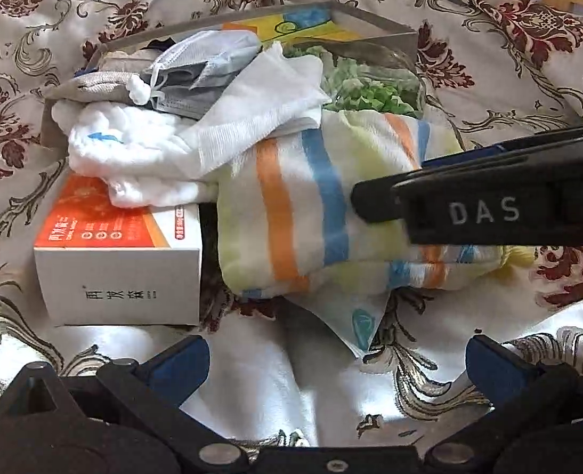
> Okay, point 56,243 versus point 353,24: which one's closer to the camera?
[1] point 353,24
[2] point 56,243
2
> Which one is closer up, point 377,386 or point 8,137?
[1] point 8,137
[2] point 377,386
2
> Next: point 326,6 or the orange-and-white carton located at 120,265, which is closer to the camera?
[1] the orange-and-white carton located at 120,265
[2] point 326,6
1
